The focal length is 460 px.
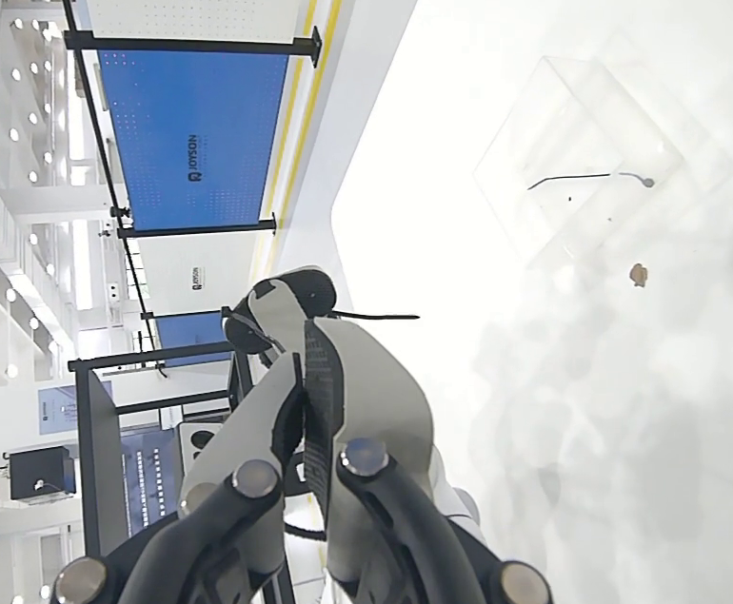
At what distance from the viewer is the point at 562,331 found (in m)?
0.358

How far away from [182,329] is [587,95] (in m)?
3.793

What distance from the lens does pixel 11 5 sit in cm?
451.6

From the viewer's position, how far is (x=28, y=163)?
14.956 ft

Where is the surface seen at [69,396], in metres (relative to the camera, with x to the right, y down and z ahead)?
(-1.847, 0.598, 2.683)

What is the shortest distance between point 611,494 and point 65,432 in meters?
3.037

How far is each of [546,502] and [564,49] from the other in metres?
0.348

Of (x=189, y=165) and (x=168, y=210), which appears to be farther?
(x=168, y=210)

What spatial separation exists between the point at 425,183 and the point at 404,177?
52mm

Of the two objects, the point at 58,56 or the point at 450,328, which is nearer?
the point at 450,328

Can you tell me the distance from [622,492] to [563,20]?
32.7 cm

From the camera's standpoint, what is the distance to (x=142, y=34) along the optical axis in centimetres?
162.2

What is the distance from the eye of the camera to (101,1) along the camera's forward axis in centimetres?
148.3

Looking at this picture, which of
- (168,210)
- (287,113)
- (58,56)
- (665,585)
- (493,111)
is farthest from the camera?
(58,56)

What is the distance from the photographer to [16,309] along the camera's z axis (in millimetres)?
4263

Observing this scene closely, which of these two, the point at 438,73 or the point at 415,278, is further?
the point at 415,278

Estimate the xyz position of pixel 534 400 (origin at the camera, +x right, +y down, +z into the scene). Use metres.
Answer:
(0.139, 0.084, 0.393)

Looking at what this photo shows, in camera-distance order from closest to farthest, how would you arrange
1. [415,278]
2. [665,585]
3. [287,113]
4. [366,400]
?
[366,400] < [665,585] < [415,278] < [287,113]

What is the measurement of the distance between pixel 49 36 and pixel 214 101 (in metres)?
4.616

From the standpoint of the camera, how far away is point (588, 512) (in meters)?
0.347

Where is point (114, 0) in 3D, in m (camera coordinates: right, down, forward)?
(-0.859, -1.034, 1.493)

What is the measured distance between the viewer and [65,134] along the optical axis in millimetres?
4854

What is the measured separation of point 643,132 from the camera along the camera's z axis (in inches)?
11.15
